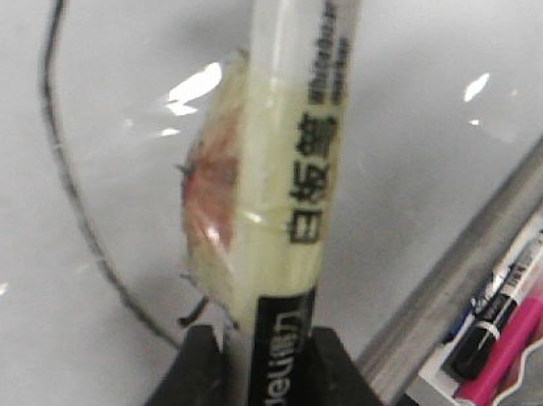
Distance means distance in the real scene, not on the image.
Q1. How far does the point at [112, 117] sit from the point at [248, 252]?
A1. 0.088 metres

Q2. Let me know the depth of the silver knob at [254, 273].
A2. This image doesn't seem to have a silver knob in it.

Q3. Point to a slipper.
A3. No slipper in view, so I can't say.

Q4. Please report the distance between the lens and the whiteboard marker at [301, 139].
A4. 0.081 metres

Q5. What depth does the camera see the point at [468, 237] at?
A5. 0.255 metres

